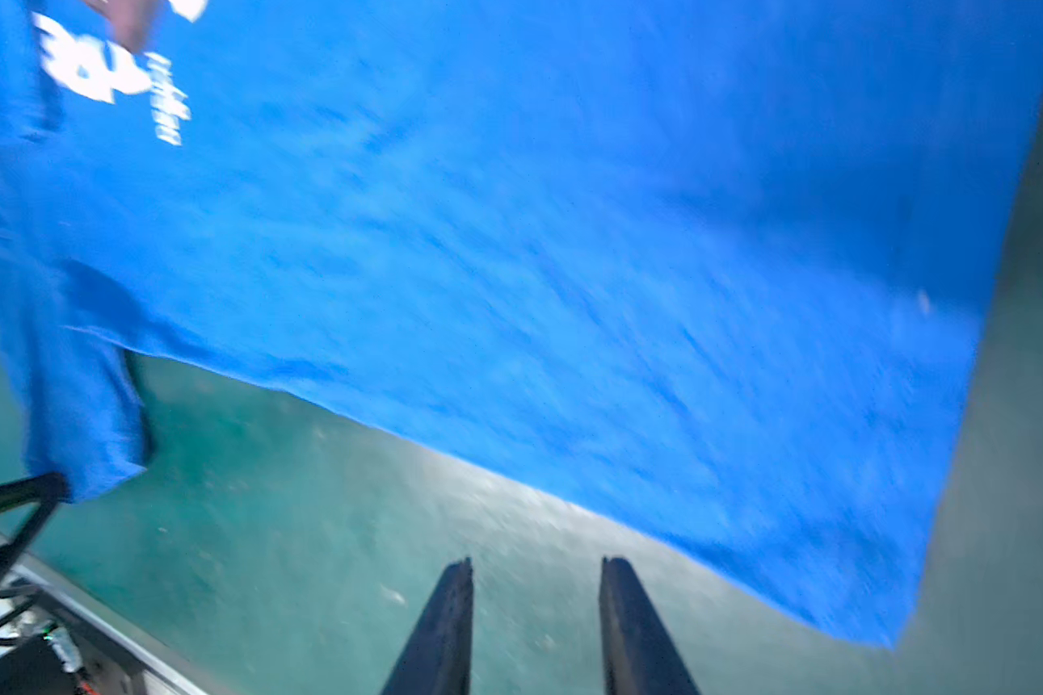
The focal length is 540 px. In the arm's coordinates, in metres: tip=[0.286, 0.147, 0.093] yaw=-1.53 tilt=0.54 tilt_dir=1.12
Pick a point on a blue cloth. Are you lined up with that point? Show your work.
Blue cloth: at (570, 182)
Where the gripper would land: (647, 408)
Gap right in the image: about -0.026 m
Gap up in the image: about 0.064 m
Image right, in the arm's axes = (cos(yaw), sin(yaw)) = (cos(-1.53), sin(-1.53)) = (0.041, -0.999)
Image up, in the arm's axes = (-sin(yaw), cos(yaw)) = (0.999, 0.041)
Move = gap right * image right + gap up * image up = -0.026 * (0.041, -0.999) + 0.064 * (0.999, 0.041) = (0.063, 0.029) m
Goal = tip + move = (0.286, 0.147) + (0.063, 0.029) = (0.349, 0.176) m
Length of the move = sqrt(0.063^2 + 0.029^2) = 0.069 m
Lined up (within 0.02 m)? 0.069 >= 0.02, so no
